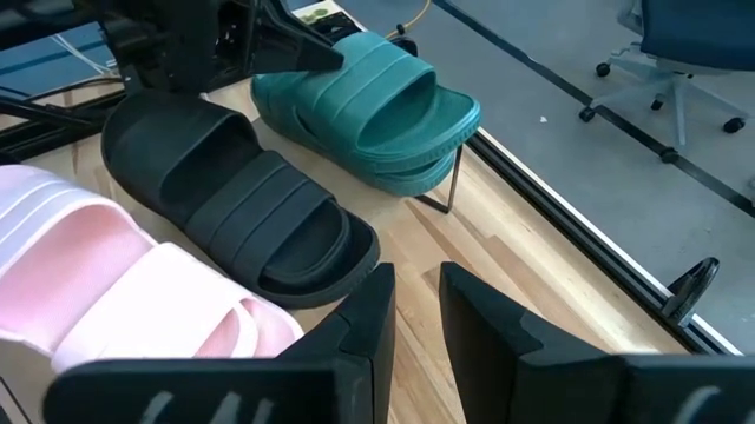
Relative to the gripper, the strap at (342, 98) is on the left.
The TCP must translate sideways to align with the green slide at (371, 112), by 2.3 centimetres to the left.
Ignoring sideways offset, the pink slide at (111, 296) is ahead of the fingertips along the tool axis by 10.6 centimetres.
